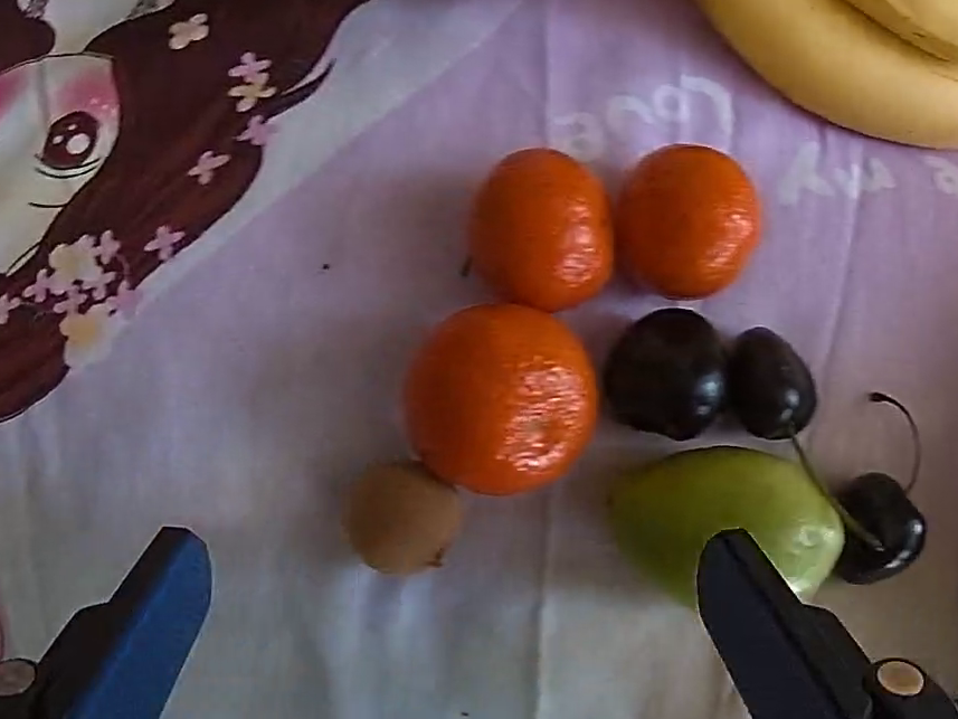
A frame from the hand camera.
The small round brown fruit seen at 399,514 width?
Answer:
About 0.024 m.
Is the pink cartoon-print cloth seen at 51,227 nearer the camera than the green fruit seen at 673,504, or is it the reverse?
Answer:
The green fruit.
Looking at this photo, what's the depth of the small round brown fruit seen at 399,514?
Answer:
About 0.140 m.
